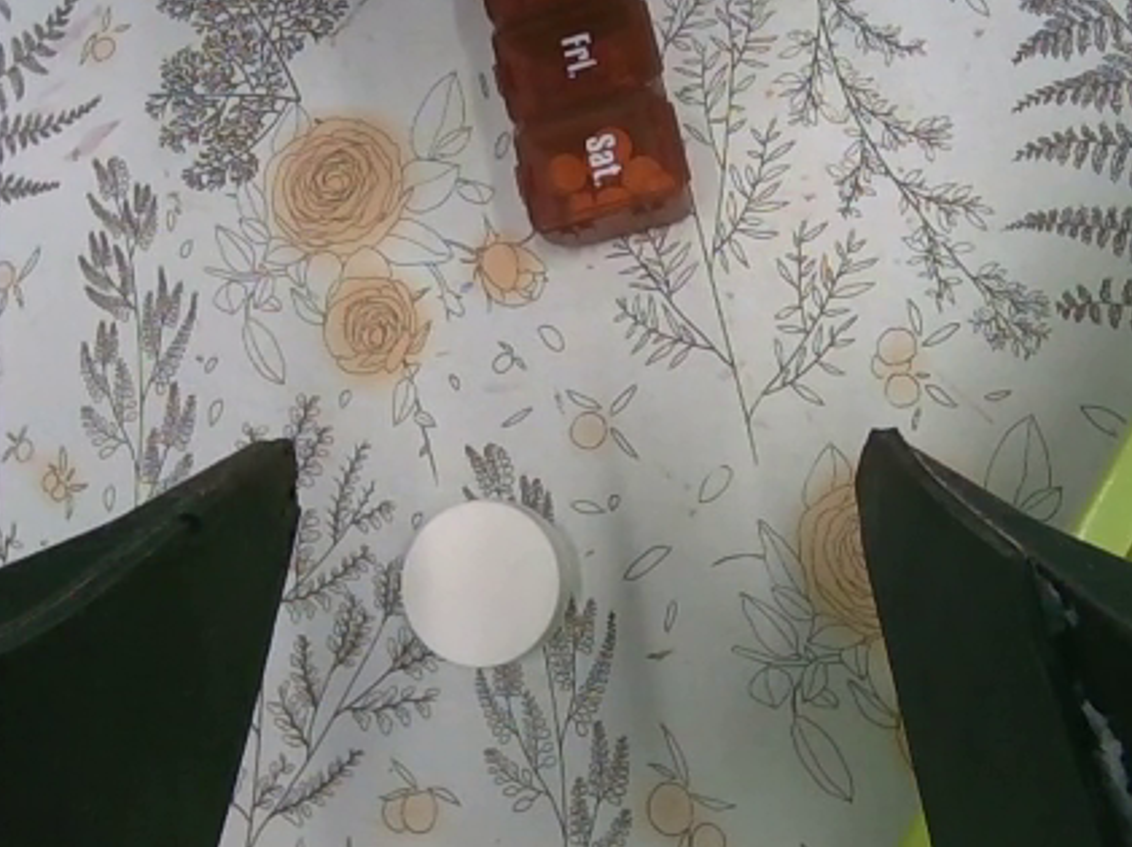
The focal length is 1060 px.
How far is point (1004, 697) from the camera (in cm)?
9.9
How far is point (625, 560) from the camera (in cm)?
25.3
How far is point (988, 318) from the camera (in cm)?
25.0
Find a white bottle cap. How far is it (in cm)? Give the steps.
Pixel: (482, 576)
Endpoints: (483, 501), (483, 665)
Apparent span = 665 − 501 = 164 px
Real span ≈ 3.7 cm
Distance = focal length × real span ÷ apparent span = 1060 × 3.7 ÷ 164 = 23.9 cm
